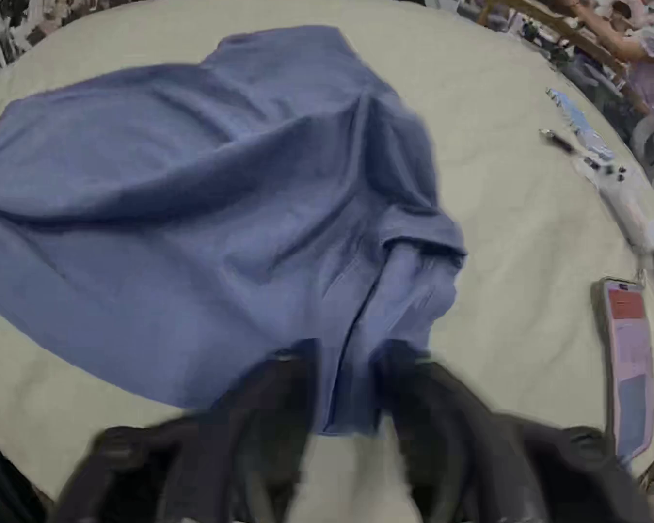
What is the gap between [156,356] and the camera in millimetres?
111

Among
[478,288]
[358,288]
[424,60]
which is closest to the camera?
[358,288]

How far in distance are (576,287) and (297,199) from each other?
0.213 metres

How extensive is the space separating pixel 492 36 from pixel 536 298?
85.9 centimetres

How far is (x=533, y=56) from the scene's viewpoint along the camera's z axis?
19.81 inches

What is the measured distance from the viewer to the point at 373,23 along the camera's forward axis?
0.377 meters

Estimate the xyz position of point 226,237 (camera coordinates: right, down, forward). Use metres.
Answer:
(-0.051, -0.011, 0.133)

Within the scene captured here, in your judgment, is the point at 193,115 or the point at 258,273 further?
the point at 193,115

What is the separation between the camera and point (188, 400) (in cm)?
10.3

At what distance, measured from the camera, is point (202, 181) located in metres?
0.137

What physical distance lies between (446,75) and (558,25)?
1.133 meters

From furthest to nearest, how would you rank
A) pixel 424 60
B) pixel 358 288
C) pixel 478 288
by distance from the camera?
pixel 424 60 → pixel 478 288 → pixel 358 288

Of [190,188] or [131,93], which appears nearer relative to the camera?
[190,188]

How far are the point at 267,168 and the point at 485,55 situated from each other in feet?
1.758

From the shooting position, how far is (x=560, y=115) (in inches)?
11.71

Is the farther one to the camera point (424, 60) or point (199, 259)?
point (424, 60)

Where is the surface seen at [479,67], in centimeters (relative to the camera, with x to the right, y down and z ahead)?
(24.7, -31.3, 32.5)

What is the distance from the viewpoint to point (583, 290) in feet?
0.498

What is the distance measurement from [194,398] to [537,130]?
1.372ft

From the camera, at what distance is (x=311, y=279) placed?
129 millimetres

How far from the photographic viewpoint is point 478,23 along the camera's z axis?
765 mm

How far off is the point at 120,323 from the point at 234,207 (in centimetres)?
8.7

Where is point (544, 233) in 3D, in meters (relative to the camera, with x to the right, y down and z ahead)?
(0.173, -0.017, 0.174)
